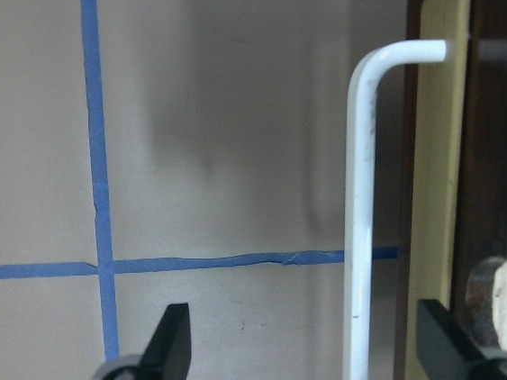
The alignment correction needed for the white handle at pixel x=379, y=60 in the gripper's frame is 2.6 centimeters right and 9.5 centimeters up.
